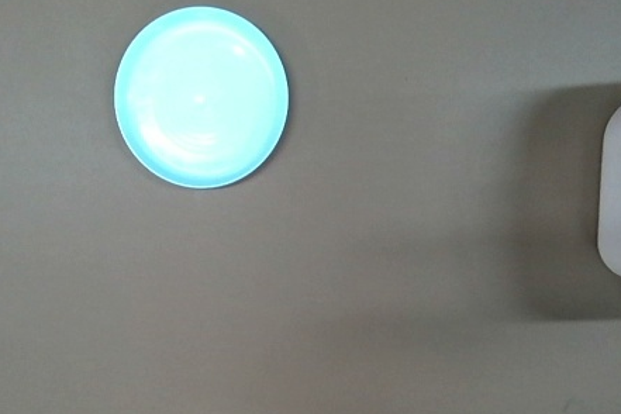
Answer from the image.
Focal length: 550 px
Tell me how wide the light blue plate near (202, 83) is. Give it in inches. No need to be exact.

7

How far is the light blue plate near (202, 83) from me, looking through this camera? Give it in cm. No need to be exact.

59

